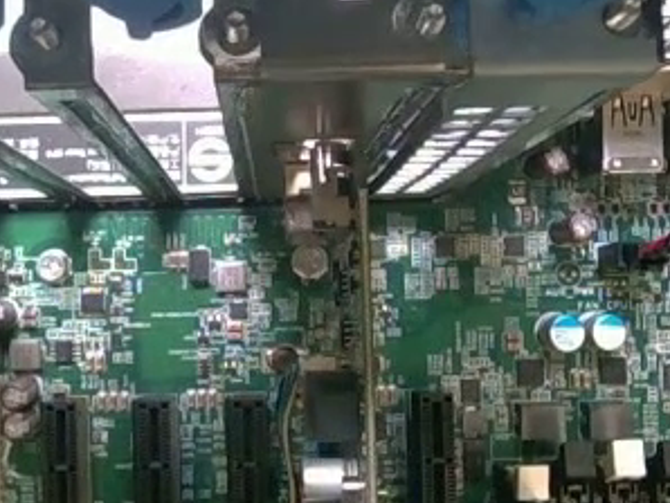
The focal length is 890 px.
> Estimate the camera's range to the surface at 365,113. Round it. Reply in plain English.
Looking through the camera, the surface at 365,113 is about 11 cm away.
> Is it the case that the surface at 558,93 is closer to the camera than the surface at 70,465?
Yes.
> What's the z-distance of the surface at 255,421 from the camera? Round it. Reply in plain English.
From the lens, the surface at 255,421 is about 19 cm away.
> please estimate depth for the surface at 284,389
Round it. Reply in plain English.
The depth at the surface at 284,389 is 20 cm.
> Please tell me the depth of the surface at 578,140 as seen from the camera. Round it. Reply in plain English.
In camera coordinates, the surface at 578,140 has a depth of 20 cm.
